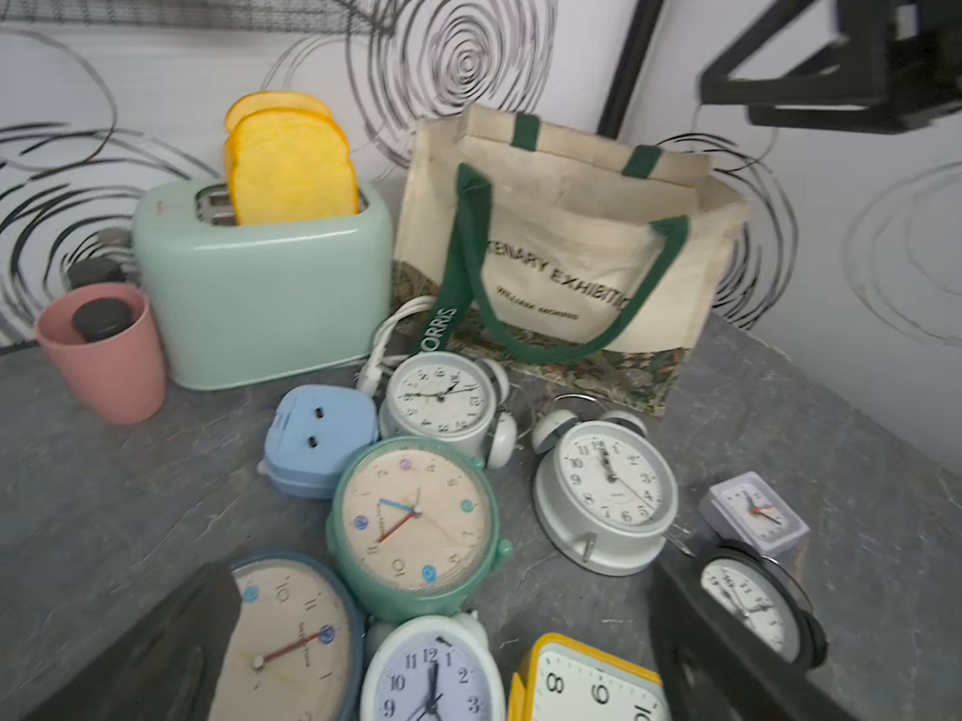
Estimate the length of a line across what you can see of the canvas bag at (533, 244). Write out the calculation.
True size ~ 31.1 cm
Opposite edges: (402, 208), (714, 294)
Apparent size = sqrt((714 - 402)**2 + (294 - 208)**2) = 324 px
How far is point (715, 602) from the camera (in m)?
0.079
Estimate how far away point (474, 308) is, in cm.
46.9
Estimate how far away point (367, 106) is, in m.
0.575
